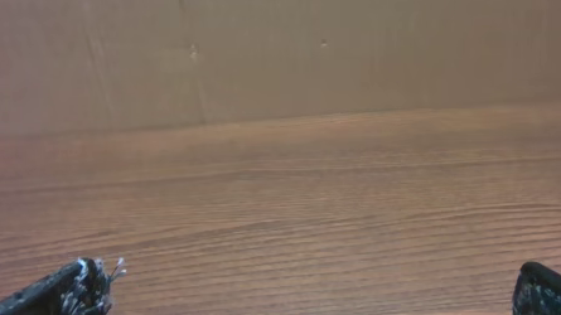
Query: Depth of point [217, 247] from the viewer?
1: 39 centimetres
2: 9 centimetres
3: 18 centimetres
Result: 1
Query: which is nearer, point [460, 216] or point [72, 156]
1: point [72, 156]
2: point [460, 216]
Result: 2
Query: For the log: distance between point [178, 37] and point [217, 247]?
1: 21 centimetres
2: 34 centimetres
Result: 2
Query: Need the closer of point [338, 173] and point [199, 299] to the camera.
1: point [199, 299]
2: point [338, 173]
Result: 1
